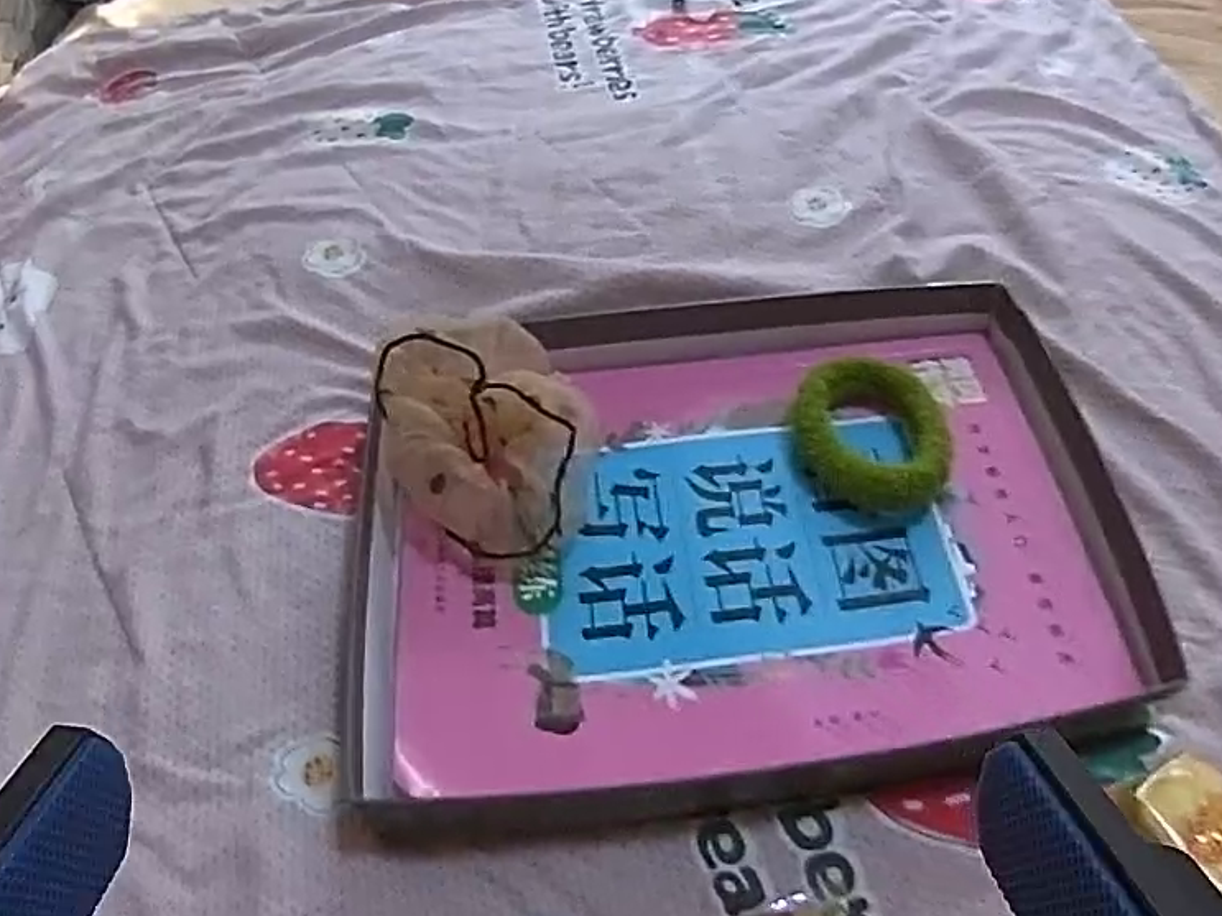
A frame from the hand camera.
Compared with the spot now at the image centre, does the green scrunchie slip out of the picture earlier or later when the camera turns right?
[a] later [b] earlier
a
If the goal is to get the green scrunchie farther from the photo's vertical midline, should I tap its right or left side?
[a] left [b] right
a
